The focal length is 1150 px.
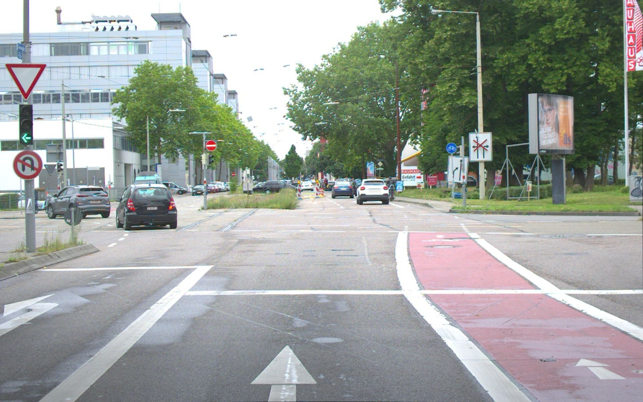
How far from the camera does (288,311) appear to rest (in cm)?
1362

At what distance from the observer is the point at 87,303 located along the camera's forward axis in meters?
14.9

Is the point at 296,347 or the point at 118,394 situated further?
the point at 296,347

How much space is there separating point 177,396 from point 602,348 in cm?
434

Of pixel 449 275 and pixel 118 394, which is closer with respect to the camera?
pixel 118 394

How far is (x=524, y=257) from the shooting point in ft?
74.0

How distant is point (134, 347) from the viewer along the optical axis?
10.9 m

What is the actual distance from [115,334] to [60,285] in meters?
6.08

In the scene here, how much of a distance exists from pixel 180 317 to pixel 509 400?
5794 mm

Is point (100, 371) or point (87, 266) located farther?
point (87, 266)

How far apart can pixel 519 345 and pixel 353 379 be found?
2.36 meters

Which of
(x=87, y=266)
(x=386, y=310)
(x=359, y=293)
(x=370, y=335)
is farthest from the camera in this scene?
(x=87, y=266)

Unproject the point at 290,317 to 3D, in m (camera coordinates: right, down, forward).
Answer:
(-0.33, 1.36, 13.02)

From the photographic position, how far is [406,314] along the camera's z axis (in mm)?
13275

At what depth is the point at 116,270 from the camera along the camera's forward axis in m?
20.7

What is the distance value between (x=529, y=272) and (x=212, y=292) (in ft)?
19.0

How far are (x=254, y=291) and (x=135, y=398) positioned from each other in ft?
25.0

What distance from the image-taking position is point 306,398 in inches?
327

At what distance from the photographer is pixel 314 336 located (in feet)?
38.0

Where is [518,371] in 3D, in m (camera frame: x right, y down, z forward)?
(1.64, 1.43, 9.49)

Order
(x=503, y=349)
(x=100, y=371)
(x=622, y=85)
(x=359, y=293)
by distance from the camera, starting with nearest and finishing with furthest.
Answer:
(x=100, y=371), (x=503, y=349), (x=359, y=293), (x=622, y=85)

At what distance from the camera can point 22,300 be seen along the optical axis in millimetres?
15381

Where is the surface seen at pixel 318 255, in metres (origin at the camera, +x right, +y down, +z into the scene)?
(-0.01, 1.22, 24.04)
